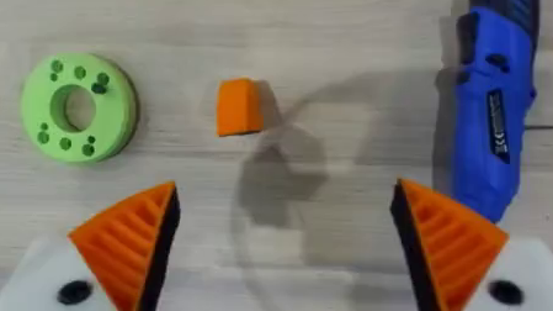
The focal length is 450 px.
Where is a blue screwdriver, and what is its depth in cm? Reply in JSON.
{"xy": [496, 80], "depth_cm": 30.9}
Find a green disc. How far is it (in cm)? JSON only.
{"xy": [78, 107], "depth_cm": 37.6}
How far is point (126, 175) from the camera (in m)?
0.380
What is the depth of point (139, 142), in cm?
37.6
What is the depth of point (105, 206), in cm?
38.4
